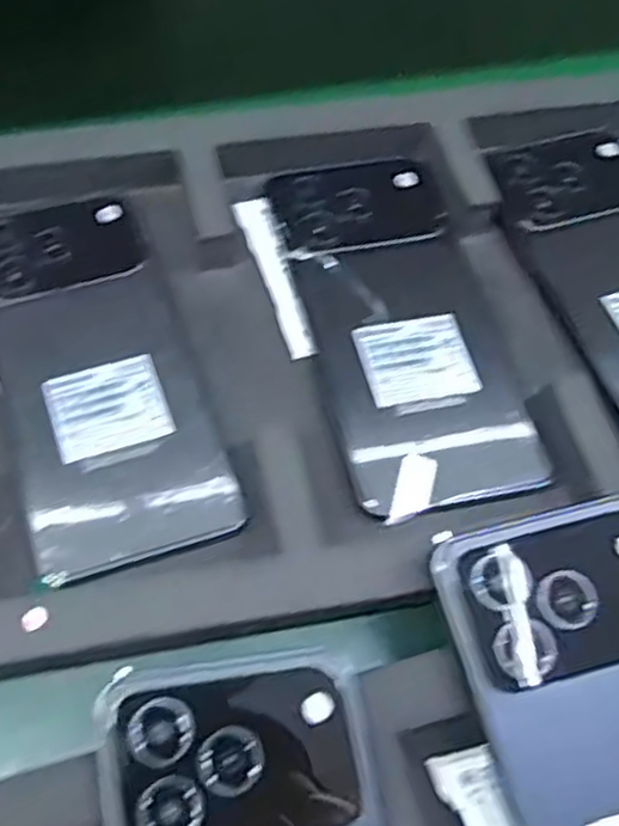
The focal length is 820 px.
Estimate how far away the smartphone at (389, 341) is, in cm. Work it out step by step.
Edges: (357, 162), (463, 505)
Physical span across the view ≈ 14.5 cm
Span in the image = √((463 - 357)² + (505 - 162)²) = 359 px
Depth = focal length · physical span / span in the image = 820 · 14.5 / 359 = 33.1 cm
